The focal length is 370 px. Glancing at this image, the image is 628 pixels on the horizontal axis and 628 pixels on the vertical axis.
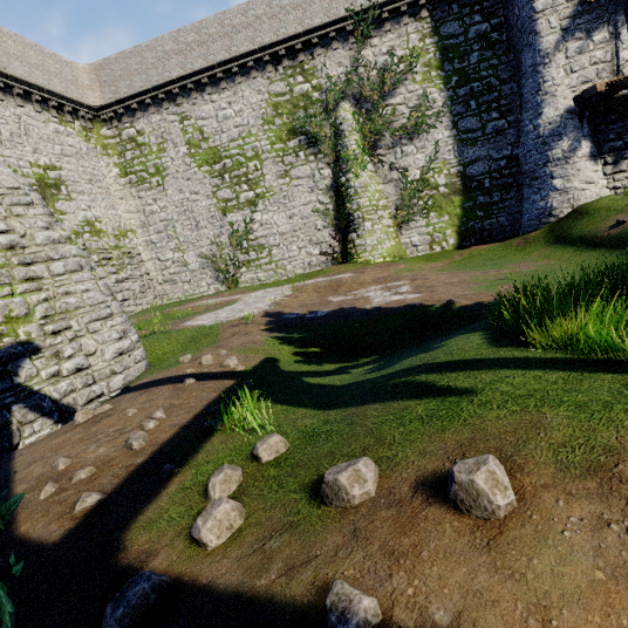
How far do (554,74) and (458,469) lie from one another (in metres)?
21.0

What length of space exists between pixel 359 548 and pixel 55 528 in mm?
2836

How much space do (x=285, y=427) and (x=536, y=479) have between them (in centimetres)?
269

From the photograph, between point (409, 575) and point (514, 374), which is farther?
point (514, 374)

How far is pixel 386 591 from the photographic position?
5.36ft

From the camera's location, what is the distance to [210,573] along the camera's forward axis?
222 centimetres

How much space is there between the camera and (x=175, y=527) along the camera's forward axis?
2819mm

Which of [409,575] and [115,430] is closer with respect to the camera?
[409,575]

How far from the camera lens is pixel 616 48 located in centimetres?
1519

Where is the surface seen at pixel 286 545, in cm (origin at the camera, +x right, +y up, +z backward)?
(-14, -126, -215)

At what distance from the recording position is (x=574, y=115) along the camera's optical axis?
16.0m

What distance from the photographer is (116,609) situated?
207 centimetres

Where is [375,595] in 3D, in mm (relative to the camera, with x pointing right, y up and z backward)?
(264, -1175, -1638)

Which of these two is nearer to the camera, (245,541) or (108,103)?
(245,541)

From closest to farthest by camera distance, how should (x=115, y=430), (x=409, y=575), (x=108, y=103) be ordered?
1. (x=409, y=575)
2. (x=115, y=430)
3. (x=108, y=103)

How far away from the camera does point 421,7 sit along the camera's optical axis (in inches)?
740

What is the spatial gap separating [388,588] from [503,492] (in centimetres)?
65

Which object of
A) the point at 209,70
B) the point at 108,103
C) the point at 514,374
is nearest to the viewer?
the point at 514,374

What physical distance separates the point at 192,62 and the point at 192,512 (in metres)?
25.8

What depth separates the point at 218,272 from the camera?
81.2ft

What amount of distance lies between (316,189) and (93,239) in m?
13.5

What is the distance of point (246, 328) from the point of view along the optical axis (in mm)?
11917

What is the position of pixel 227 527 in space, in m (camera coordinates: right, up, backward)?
(-0.54, -1.35, -2.51)
